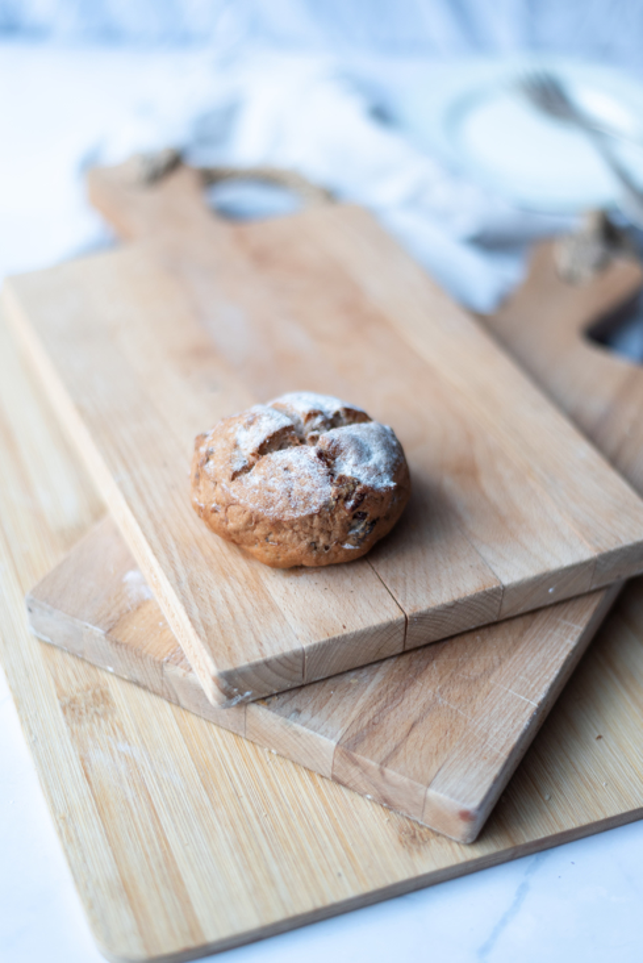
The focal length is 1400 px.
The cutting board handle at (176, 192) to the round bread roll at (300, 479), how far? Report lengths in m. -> 0.303 m
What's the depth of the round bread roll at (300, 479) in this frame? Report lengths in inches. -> 21.4 in
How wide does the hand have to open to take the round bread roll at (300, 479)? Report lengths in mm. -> 84 mm
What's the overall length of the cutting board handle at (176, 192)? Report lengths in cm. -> 13.0 cm
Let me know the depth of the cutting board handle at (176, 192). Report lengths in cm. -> 78.9 cm
